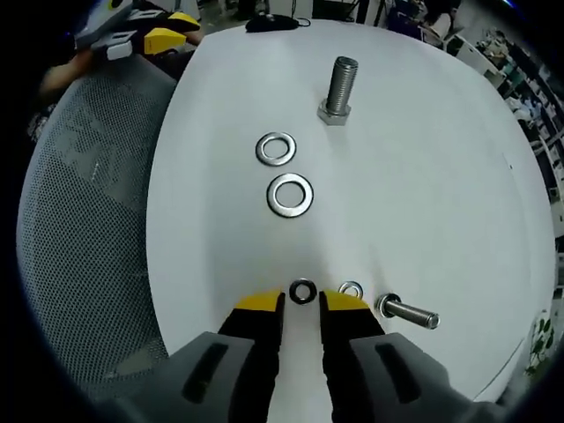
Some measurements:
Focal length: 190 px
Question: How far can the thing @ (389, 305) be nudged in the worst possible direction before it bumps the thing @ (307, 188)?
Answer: 0.087 m

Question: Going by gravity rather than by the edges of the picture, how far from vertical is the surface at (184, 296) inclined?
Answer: 90°

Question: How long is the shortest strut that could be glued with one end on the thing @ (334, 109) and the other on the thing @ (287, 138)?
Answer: 0.033 m

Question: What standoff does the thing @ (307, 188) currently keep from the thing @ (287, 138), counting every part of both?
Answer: 0.009 m

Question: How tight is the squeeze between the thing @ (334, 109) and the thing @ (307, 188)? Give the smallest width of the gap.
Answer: 0.059 m

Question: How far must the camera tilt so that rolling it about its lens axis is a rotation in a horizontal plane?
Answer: 17°

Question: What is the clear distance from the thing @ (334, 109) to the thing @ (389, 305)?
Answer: 0.149 m

